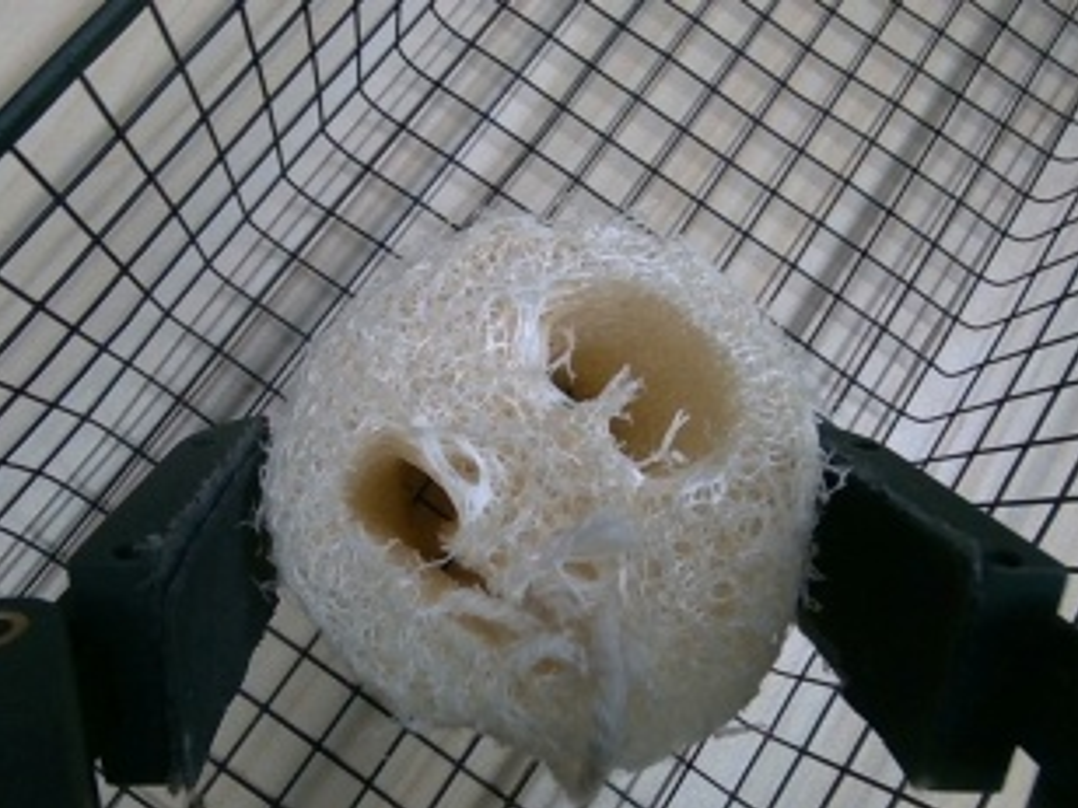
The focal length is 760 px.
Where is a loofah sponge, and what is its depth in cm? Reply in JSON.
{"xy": [544, 466], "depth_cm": 6.9}
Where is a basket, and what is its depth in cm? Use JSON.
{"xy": [915, 159], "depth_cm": 18.4}
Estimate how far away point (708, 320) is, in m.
0.074
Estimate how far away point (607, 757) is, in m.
0.065
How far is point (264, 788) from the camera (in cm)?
14.8
